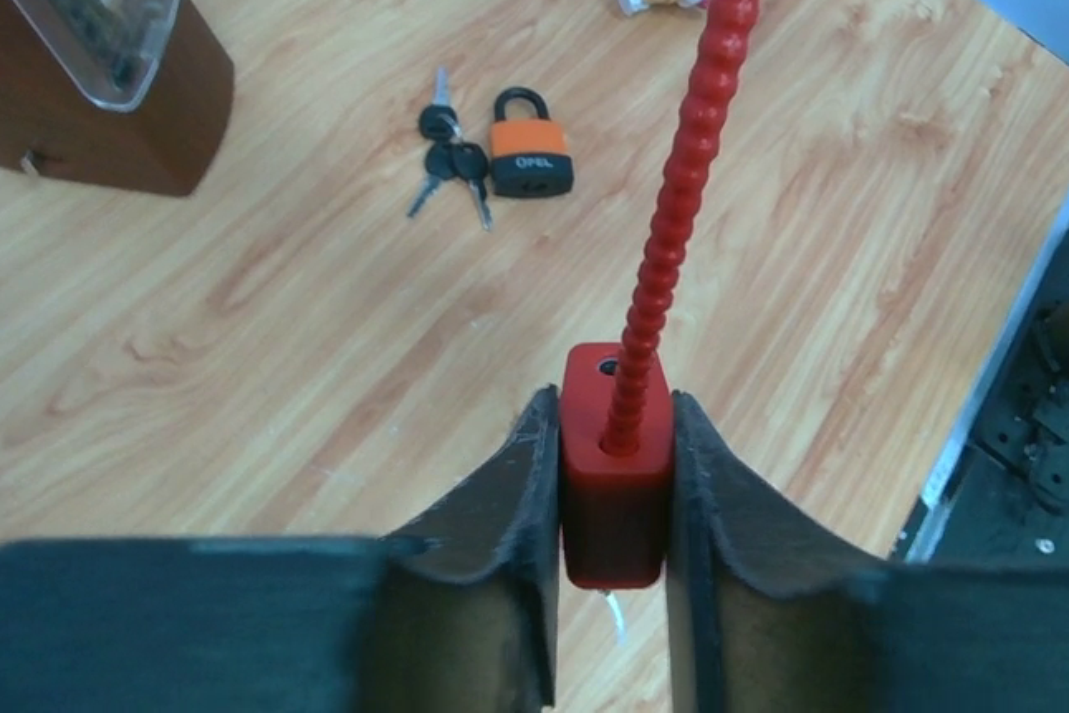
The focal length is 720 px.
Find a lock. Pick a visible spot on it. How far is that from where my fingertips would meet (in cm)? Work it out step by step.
Where the fingertips would meet: at (620, 406), depth: about 14.9 cm
Lock: at (533, 167), depth: about 39.8 cm
Ahead = object depth - fingertip depth = 39.8 - 14.9 = 24.9 cm
Right of the fingertips: about -5.0 cm
Down from the fingertips: about -10.3 cm
Straight-line distance = sqrt(ahead^2 + right^2 + down^2) = sqrt(24.9^2 + (-5.0)^2 + (-10.3)^2) = 27.4 cm
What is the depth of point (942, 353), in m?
0.447
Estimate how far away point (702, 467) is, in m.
0.101
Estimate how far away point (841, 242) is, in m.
0.459
